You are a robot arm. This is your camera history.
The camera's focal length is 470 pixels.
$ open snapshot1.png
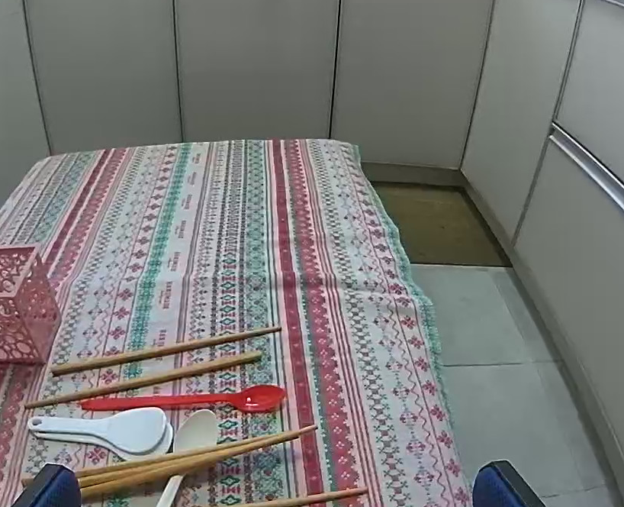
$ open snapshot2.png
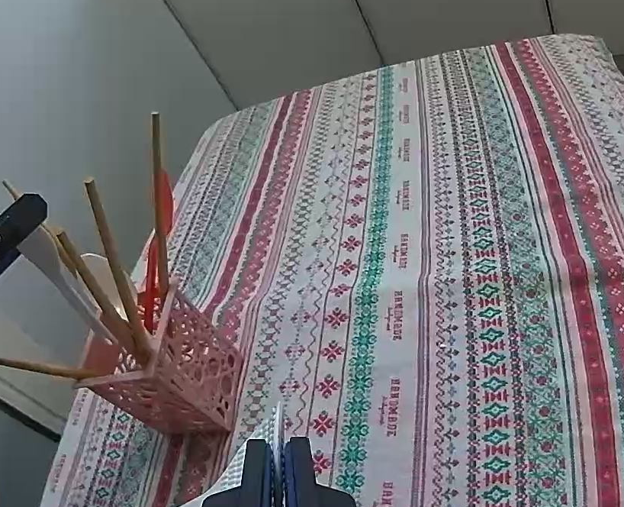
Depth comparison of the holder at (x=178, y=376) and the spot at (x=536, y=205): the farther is the spot at (x=536, y=205).
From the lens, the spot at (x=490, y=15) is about 89.0cm away.
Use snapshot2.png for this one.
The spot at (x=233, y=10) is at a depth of 99.0cm.
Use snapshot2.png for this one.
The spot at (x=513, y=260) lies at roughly 33.3cm from the camera.
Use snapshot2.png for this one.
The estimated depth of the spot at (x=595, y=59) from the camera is 46.8cm.
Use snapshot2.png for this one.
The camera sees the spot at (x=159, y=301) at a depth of 30.7cm.
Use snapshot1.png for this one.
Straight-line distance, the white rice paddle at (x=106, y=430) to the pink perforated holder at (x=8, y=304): 14.8cm.
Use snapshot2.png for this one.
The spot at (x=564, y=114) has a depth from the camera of 42.8cm.
